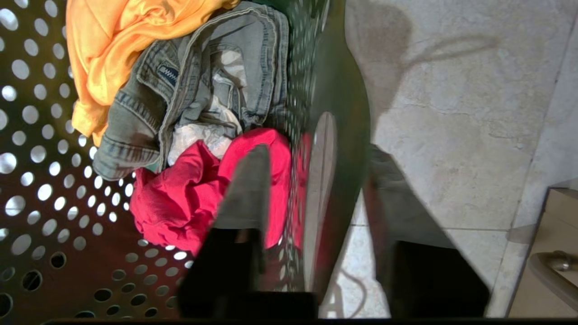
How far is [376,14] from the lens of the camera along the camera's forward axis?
411 mm

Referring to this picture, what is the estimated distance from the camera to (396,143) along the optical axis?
18.13 inches

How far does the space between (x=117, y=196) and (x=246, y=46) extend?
243mm

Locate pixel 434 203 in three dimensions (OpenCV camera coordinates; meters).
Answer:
(0.244, 0.073, 0.489)

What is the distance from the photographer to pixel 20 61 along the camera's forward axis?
0.250m

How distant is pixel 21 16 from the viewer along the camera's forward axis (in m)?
0.246

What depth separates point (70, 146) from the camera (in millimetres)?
296

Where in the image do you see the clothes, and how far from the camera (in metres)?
(180, 136), 0.340 metres

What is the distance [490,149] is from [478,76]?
11.9 cm

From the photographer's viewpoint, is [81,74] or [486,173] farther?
[486,173]

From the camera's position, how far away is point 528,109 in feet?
1.472

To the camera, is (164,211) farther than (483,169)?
No

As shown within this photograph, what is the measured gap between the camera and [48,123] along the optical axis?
273 mm

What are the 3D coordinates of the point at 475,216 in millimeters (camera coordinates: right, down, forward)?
(320, 98, 497)

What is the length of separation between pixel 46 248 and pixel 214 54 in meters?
0.263

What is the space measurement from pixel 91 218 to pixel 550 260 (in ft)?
2.087

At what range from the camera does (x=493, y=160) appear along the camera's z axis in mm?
471

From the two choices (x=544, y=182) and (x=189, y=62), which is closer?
(x=189, y=62)
